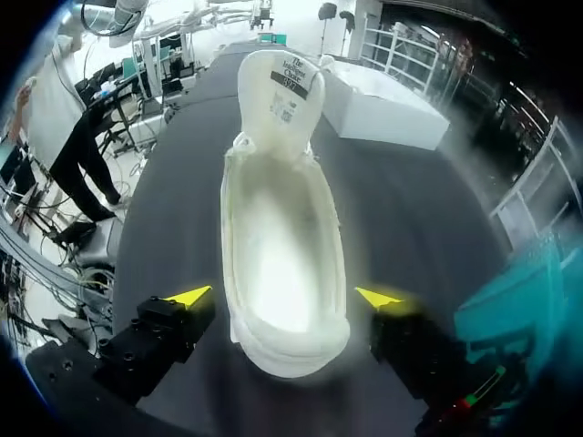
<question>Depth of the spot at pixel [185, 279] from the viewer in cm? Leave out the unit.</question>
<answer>17.5</answer>
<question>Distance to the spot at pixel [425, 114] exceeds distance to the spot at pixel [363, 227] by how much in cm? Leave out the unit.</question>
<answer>5.1</answer>
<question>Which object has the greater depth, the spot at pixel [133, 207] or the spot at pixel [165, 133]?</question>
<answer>spot at pixel [165, 133]</answer>
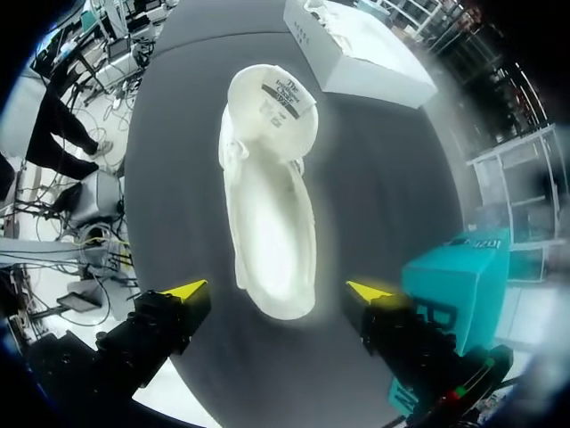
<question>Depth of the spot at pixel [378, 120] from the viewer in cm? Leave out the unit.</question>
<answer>30.1</answer>
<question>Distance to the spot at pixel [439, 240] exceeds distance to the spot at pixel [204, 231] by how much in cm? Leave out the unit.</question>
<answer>5.7</answer>
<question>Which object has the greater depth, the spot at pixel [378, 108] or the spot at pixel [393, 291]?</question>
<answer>spot at pixel [378, 108]</answer>
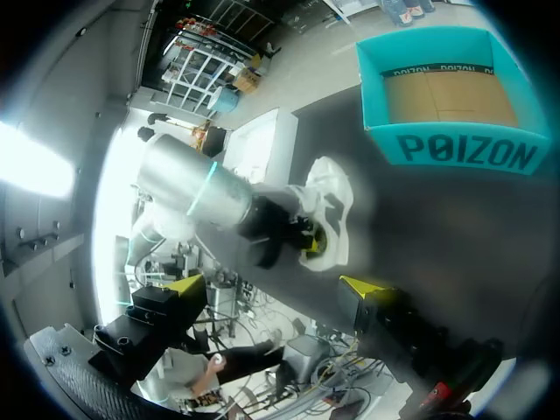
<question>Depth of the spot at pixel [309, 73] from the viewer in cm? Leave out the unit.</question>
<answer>178.5</answer>
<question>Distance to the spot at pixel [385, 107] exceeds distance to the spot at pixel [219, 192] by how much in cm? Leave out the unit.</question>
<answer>7.9</answer>
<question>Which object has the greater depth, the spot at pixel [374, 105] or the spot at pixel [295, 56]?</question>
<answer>spot at pixel [295, 56]</answer>
